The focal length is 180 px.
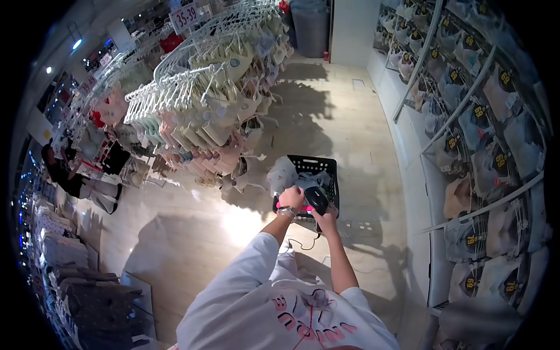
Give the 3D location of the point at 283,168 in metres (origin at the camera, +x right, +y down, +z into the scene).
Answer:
(-0.002, -0.077, 1.138)

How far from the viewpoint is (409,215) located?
4.273 ft

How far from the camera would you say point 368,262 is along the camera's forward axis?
1327mm

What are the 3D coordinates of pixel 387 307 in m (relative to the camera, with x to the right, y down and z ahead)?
(0.920, 1.123, 1.096)

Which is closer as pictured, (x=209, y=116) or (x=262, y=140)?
(x=209, y=116)

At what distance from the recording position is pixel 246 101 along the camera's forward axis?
101.8 cm

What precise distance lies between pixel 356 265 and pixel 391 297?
482 mm

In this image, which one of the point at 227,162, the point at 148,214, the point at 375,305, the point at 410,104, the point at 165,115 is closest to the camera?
the point at 165,115

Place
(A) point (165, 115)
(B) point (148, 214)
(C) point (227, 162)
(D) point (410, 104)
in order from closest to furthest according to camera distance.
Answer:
1. (A) point (165, 115)
2. (C) point (227, 162)
3. (D) point (410, 104)
4. (B) point (148, 214)

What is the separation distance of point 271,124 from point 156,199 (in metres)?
1.559

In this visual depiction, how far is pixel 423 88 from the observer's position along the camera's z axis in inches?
41.19

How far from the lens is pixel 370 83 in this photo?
201.5cm

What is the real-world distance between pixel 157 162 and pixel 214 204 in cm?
104.2

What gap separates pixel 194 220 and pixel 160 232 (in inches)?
19.22

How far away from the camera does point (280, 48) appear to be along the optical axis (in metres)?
1.324

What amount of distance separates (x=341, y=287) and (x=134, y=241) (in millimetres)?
2227

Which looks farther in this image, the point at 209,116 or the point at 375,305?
the point at 375,305

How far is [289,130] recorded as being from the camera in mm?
1845

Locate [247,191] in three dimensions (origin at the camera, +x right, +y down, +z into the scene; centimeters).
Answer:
(-32.7, 9.4, 161.8)

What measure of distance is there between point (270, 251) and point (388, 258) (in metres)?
1.387

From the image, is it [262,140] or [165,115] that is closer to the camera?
[165,115]

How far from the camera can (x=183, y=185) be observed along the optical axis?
1.646m

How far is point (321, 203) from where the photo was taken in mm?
592
